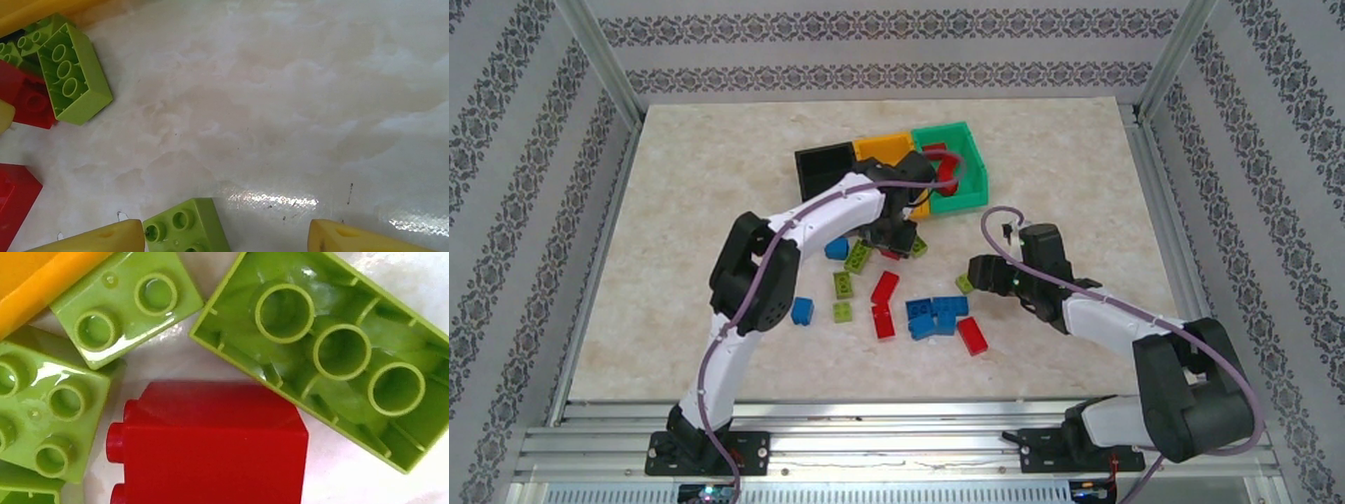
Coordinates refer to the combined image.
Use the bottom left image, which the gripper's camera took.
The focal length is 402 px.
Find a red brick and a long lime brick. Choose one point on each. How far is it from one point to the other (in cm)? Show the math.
Red brick: at (211, 470), depth ~ 8.4 cm
Long lime brick: at (343, 343), depth ~ 10.0 cm
Difference in the image plane ~ 4.4 cm
Depth difference = 10.0 - 8.4 = 1.6 cm
Distance = sqrt(difference in the image plane**2 + depth difference**2) = sqrt(4.4**2 + 1.6**2) = 4.7 cm
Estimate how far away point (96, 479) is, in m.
0.127
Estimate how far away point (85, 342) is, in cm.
9.2
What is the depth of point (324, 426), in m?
0.119
